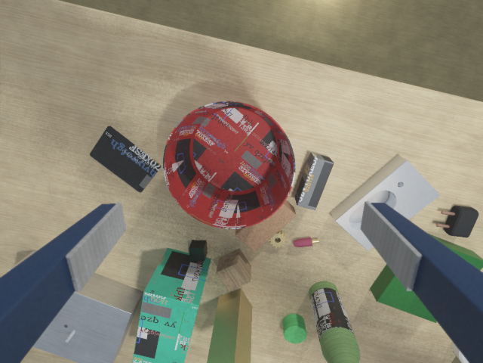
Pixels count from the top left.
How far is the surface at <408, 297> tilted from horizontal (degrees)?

0°

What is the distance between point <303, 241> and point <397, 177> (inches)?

5.8 inches

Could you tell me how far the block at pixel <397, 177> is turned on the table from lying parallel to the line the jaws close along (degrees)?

47°

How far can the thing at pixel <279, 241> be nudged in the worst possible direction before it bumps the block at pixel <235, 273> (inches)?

1.8 inches

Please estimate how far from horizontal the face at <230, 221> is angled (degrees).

86°

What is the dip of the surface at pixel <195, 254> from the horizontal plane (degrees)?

0°

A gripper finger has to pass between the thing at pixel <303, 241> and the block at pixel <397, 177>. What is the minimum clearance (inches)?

1.5 inches

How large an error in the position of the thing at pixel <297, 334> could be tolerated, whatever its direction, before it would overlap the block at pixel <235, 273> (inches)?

4.3 inches

